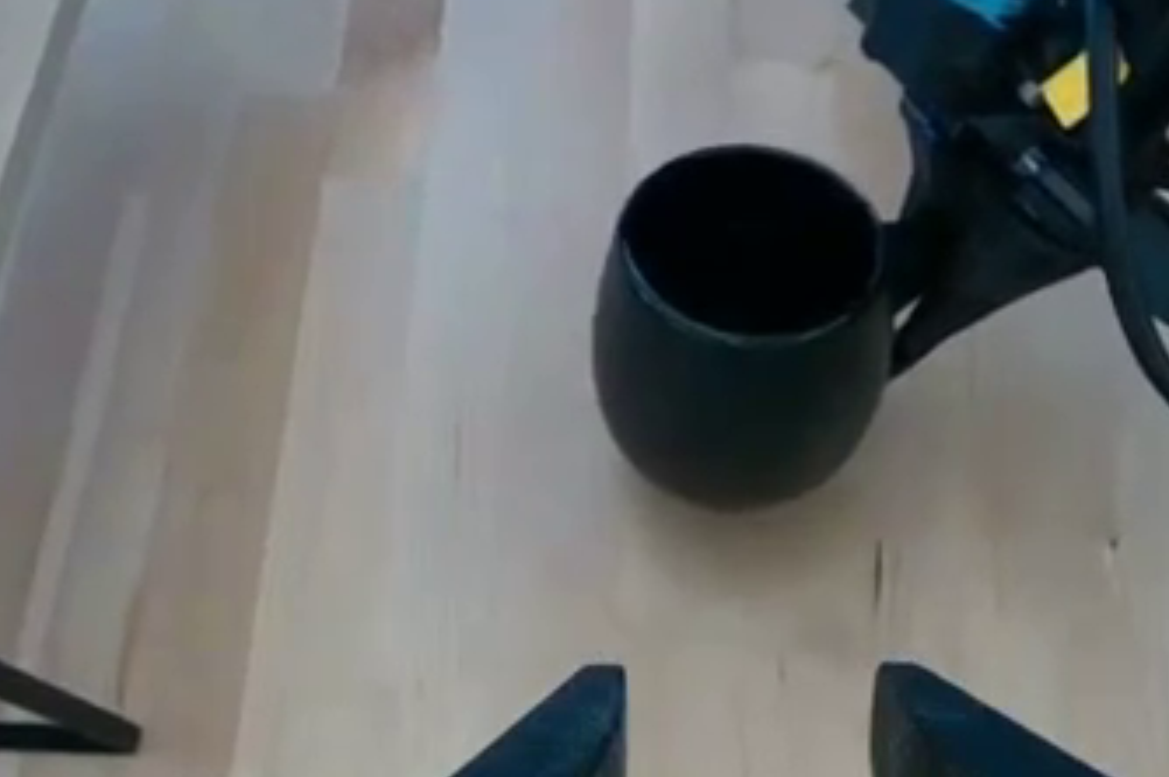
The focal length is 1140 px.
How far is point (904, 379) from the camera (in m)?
0.458
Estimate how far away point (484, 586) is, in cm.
43.6
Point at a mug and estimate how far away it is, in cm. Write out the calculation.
Pixel: (736, 439)
Endpoints: (743, 148), (743, 509)
Size in pixels = 509 - 148 = 361 px
True size ~ 11.9 cm
Depth = focal length * true size / size in pixels = 1140 * 11.9 / 361 = 37.6 cm
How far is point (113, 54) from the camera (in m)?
0.559
